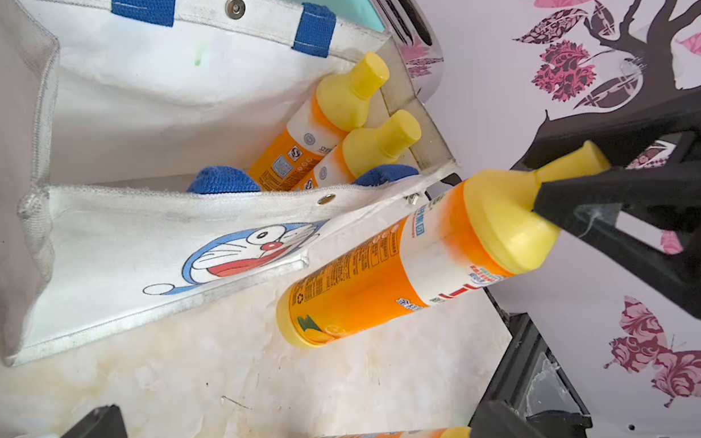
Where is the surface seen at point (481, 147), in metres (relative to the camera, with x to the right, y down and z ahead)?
(0.244, -0.130, 0.784)

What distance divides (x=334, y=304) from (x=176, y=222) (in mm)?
139

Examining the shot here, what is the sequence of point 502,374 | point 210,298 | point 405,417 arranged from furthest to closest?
point 502,374 → point 405,417 → point 210,298

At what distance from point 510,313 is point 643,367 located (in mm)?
213

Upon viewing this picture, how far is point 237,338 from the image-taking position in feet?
1.29

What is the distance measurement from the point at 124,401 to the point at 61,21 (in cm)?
27.6

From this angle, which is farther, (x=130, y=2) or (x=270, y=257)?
(x=270, y=257)

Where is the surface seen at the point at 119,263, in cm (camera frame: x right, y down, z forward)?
(-13.8, 2.4, 20.9)

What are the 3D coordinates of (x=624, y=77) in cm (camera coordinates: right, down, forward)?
(40.6, -20.2, 64.4)

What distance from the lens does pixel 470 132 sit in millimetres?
785

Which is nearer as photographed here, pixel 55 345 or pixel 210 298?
pixel 55 345

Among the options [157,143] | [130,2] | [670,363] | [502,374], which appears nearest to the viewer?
[130,2]

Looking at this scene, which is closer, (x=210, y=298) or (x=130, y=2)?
(x=130, y=2)

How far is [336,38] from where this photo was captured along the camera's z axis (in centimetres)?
33.4

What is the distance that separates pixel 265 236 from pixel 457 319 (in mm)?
493

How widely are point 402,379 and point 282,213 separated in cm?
38.4

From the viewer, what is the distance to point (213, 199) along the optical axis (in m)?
0.18

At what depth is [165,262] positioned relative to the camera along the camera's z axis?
23.6cm

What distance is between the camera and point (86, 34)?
20.4 centimetres

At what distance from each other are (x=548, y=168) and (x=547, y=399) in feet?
2.22

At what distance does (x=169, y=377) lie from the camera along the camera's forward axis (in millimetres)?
334

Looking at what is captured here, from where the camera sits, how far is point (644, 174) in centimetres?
16.8

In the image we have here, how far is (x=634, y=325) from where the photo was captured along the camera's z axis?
74.3 cm
